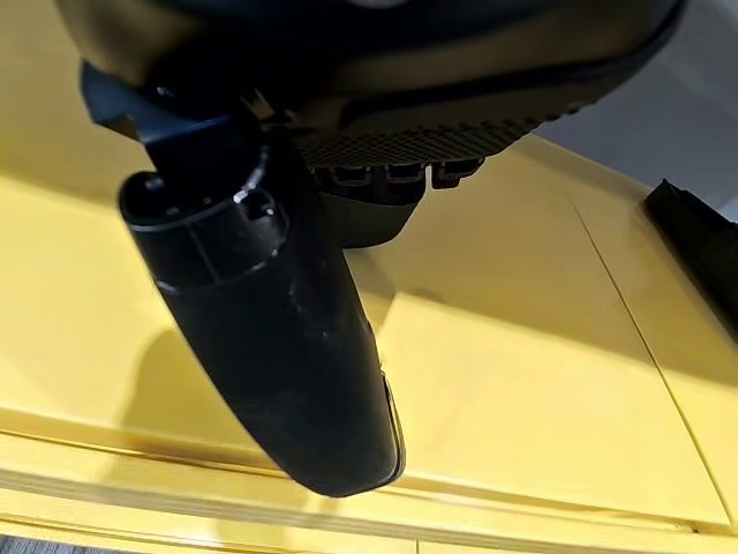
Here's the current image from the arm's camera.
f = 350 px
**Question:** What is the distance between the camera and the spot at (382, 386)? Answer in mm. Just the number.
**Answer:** 76

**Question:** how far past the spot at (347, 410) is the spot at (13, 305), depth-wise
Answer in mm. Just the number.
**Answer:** 62

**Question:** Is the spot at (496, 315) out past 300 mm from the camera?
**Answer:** no

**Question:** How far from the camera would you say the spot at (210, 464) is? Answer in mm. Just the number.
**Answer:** 123

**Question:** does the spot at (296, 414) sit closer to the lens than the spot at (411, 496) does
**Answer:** yes

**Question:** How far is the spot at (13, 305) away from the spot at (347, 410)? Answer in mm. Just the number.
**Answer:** 147

